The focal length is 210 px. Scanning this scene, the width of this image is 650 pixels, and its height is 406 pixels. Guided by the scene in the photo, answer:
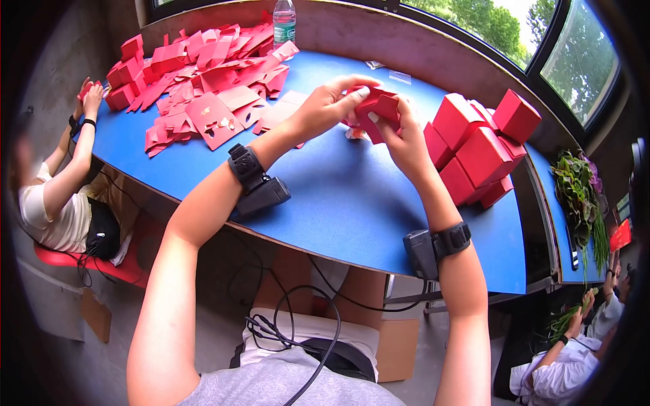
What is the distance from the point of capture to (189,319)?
174 millimetres

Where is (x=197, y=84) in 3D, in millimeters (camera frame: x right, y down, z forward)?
(-323, -268, 390)

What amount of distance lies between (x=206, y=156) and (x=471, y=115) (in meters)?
0.45

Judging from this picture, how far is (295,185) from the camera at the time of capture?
322mm

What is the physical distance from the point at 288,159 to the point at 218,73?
315 millimetres

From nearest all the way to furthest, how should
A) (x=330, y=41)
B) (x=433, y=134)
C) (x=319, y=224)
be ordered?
1. (x=319, y=224)
2. (x=433, y=134)
3. (x=330, y=41)

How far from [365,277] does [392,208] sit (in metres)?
0.27

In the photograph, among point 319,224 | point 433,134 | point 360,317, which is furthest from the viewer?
point 360,317

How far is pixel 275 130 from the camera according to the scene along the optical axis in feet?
0.81

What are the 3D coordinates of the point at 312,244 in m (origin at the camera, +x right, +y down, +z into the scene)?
(-0.021, 0.070, 0.279)

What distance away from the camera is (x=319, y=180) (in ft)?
1.09

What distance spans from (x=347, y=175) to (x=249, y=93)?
28.1 centimetres

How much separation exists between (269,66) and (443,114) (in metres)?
0.41

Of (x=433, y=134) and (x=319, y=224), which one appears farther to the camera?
(x=433, y=134)

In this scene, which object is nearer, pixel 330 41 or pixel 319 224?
pixel 319 224

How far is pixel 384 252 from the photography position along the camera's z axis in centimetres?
28.3

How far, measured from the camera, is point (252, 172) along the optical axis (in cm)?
25.0

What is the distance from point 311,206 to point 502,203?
16.68 inches

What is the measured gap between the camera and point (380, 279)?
547 millimetres

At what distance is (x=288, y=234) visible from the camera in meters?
0.28

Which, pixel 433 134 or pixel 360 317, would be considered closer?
pixel 433 134

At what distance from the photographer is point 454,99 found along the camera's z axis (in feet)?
0.87

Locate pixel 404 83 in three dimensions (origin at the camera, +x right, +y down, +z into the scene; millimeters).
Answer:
(225, -324, 528)
